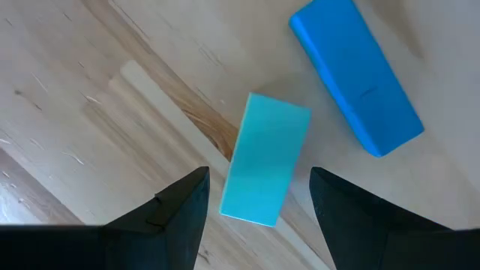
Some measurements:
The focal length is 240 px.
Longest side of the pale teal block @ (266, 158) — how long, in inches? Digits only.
2.3
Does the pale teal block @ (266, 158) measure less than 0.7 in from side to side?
No
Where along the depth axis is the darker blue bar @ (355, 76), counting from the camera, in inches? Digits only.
4.1
